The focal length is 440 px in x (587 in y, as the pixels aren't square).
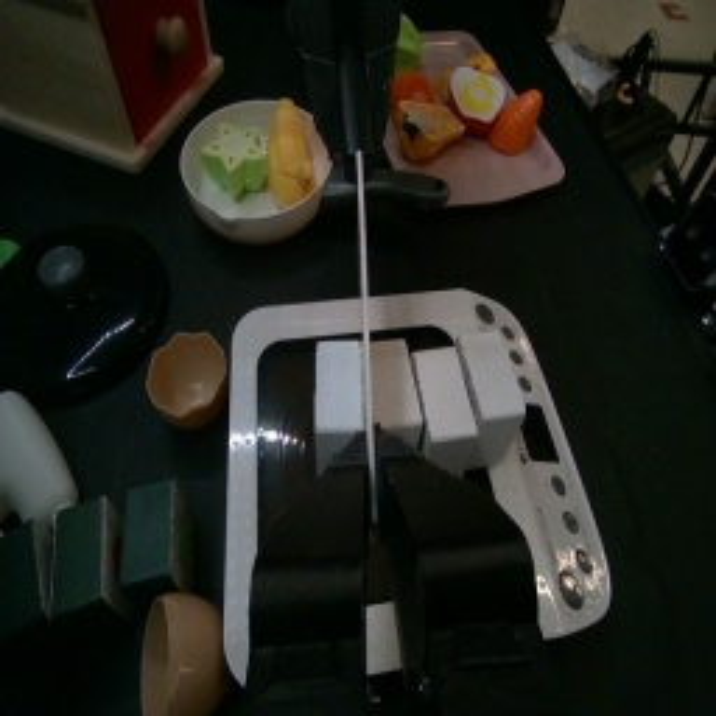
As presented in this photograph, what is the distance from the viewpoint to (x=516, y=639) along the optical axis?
7.1 centimetres

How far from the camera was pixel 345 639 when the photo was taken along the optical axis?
70mm

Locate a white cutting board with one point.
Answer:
[557,420]

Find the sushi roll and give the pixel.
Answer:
(423,392)

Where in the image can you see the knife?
(364, 253)

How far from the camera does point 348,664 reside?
2.73 inches
